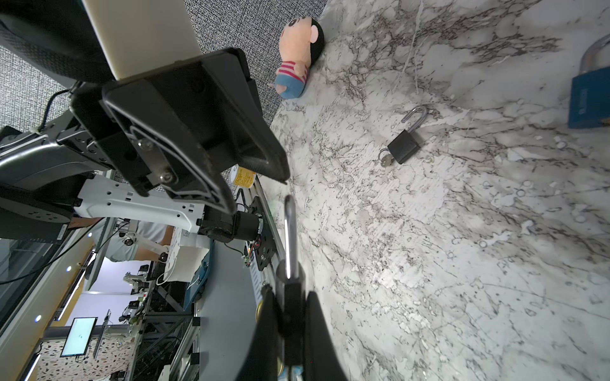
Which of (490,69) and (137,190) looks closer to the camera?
(137,190)

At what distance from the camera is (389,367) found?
8.38 inches

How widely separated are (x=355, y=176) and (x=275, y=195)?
0.820 ft

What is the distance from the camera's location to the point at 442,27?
267 millimetres

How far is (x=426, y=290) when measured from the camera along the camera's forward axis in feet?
0.670

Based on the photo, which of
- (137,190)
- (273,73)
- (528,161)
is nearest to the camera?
(137,190)

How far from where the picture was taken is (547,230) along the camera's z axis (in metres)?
0.153

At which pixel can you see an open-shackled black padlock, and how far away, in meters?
(403,143), 0.255 meters

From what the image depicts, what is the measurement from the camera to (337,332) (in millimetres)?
274

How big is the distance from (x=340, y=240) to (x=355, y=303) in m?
0.078

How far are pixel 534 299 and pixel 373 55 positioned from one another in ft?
1.159

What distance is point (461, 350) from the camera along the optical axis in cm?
17.3

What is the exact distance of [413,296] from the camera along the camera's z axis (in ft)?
0.696

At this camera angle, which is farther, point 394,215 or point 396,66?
point 396,66

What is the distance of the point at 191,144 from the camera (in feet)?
0.306

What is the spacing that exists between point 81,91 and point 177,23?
2.31 inches

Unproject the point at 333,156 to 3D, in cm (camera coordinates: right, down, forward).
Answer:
(6.6, -4.4, 37.9)

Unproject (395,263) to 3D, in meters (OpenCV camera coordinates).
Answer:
(0.110, 0.084, 0.237)
